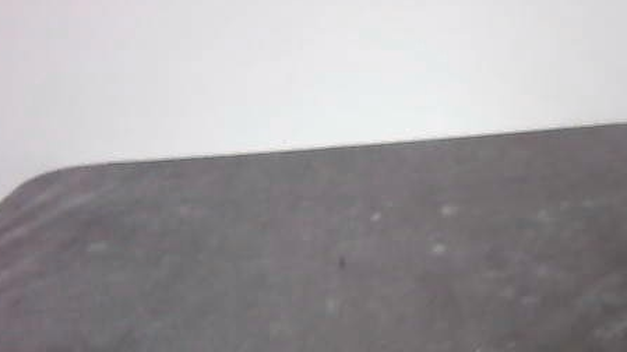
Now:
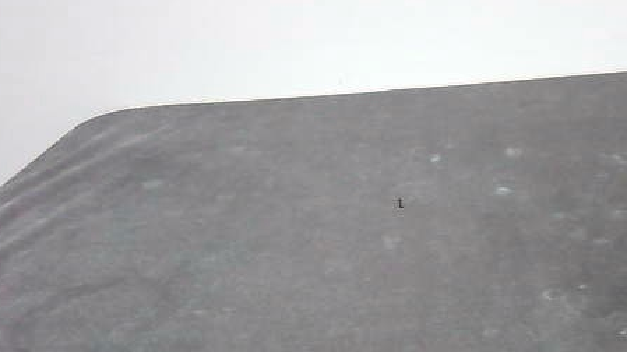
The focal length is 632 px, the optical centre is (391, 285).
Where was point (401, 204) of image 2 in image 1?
[343, 265]
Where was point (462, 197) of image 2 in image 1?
[401, 257]
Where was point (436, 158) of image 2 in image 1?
[376, 217]
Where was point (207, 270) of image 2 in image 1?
[153, 336]
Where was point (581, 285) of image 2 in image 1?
[510, 344]
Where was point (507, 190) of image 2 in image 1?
[443, 249]
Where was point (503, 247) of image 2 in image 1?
[439, 307]
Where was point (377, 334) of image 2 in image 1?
out of view
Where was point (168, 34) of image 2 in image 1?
[112, 95]
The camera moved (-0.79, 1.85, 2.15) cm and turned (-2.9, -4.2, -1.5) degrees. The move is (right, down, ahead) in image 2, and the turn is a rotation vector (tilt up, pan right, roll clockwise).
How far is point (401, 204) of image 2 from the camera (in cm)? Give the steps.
Match in image 1: (343, 265)
Lens distortion: small
Corrected for the turn = (343, 265) rotated by (2.9, 4.2, 1.5) degrees = (390, 232)
Shift in y = 232 - 204 = 28 px
Pixels from centre = 232 - 285 = -53 px
Depth = (focal length * move down - pixels from centre * move ahead) / shift = (632 * 1.85 - (-53) * 2.15) / 28 = (1169.2 - (-113.95)) / 28 = 1283.15 / 28 = 45.8 cm
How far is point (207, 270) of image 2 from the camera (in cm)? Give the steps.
Match in image 1: (153, 336)
Lens distortion: small
Corrected for the turn = (153, 336) rotated by (2.9, 4.2, 1.5) degrees = (204, 298)
Shift in y = 298 - 270 = 28 px
Pixels from centre = 298 - 285 = 13 px
Depth = (focal length * move down - pixels from centre * move ahead) / shift = (632 * 1.85 - 13 * 2.15) / 28 = (1169.2 - 27.95) / 28 = 1141.25 / 28 = 40.8 cm
